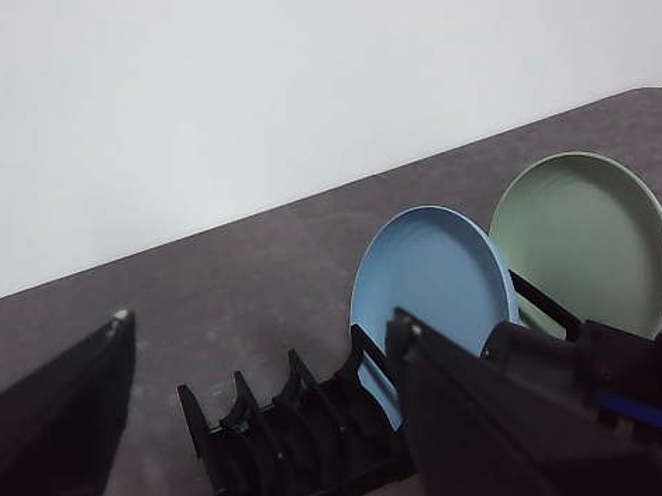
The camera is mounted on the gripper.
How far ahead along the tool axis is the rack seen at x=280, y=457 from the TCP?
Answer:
30.3 centimeters
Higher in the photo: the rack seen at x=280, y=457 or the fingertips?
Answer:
the fingertips
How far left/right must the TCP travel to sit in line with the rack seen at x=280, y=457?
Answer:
right by 1.5 centimeters
